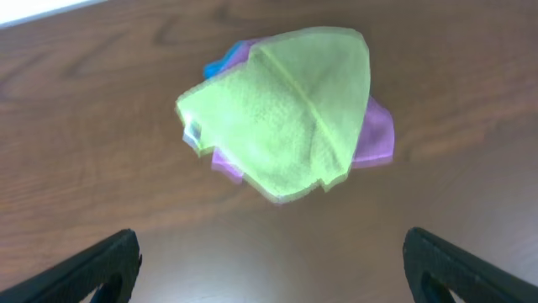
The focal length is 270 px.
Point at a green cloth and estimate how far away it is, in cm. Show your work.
Location: (277, 110)
Edges: (228, 158), (369, 67)
Size in the image = sqrt((369 - 228)^2 + (158 - 67)^2) = 168 px
Physical size ≈ 18.6 cm
Depth = focal length * physical size / size in the image = 270 * 18.6 / 168 = 29.9 cm
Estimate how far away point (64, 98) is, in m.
0.373
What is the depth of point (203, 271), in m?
0.327
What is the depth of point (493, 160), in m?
0.337
